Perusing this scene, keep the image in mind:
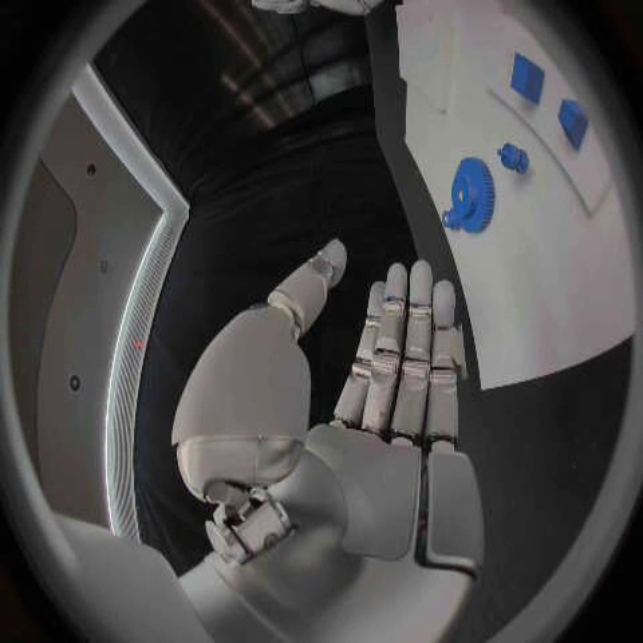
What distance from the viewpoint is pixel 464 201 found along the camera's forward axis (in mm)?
101

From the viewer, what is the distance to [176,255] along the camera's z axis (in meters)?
1.246

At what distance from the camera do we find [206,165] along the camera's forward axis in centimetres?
110.6

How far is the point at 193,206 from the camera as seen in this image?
1.349 meters

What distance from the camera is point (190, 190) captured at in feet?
4.034

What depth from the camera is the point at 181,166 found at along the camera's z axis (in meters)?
1.021

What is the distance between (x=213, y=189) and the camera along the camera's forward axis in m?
1.285

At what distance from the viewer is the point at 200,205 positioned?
132.3cm

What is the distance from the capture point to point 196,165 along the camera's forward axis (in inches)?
42.09
